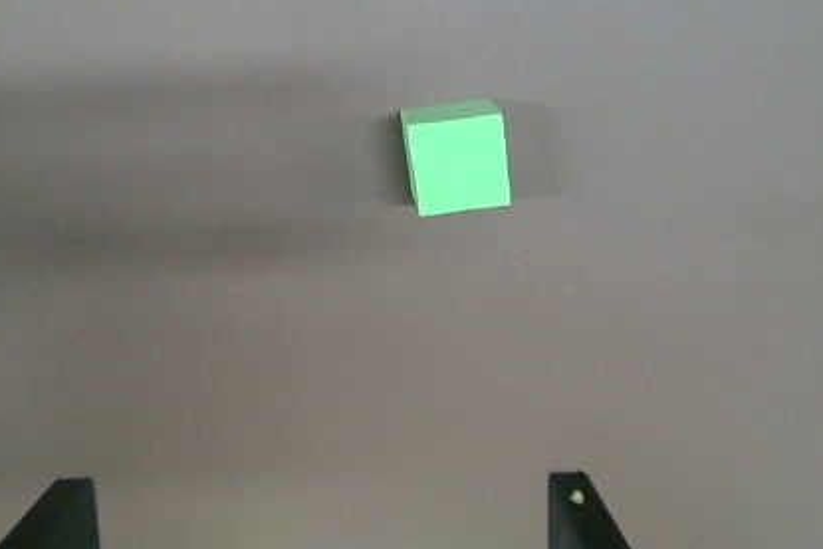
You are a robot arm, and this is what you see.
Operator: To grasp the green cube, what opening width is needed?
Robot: About 2.4in.
